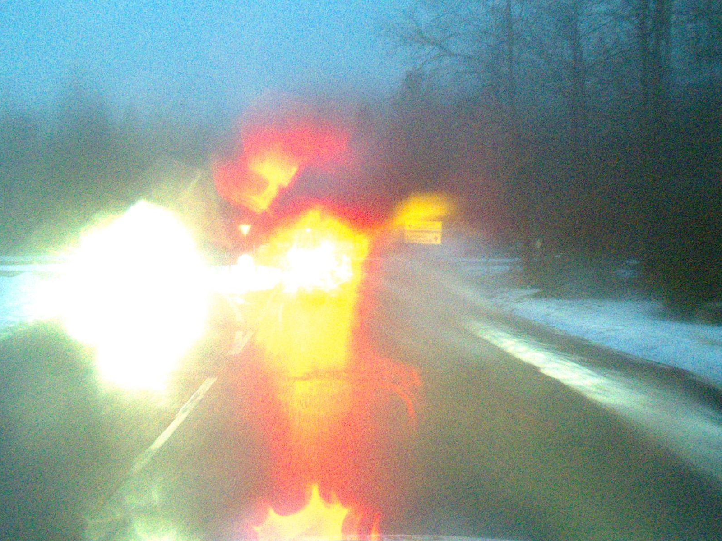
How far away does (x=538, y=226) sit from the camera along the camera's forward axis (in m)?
31.3

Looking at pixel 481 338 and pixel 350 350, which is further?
pixel 481 338

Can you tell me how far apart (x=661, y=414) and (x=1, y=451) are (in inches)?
233

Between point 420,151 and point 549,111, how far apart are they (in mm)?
14627

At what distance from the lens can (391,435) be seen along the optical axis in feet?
20.9

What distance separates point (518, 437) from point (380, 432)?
47.4 inches

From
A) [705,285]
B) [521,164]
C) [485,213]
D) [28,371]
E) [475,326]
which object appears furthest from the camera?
[485,213]

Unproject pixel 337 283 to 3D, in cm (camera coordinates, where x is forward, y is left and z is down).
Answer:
(2343, 75, 41)

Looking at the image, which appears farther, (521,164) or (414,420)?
(521,164)

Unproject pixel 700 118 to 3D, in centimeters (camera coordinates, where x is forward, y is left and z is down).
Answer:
(2082, -962, -412)

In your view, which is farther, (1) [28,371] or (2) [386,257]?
(2) [386,257]

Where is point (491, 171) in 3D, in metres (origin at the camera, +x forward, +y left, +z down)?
(31.70, -5.65, -4.08)

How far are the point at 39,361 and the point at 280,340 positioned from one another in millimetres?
4097

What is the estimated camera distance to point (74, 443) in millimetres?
6012

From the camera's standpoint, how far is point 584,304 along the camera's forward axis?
22.5 metres

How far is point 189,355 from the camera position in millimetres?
11239

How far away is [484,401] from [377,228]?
3632 cm

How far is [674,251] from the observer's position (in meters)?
21.9

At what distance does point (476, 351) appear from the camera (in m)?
11.9

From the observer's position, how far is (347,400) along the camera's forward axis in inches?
308

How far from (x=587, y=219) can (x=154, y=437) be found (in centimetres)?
2358

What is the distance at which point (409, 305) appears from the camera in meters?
44.0

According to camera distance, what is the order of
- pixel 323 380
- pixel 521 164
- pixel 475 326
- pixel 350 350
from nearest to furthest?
1. pixel 323 380
2. pixel 350 350
3. pixel 475 326
4. pixel 521 164
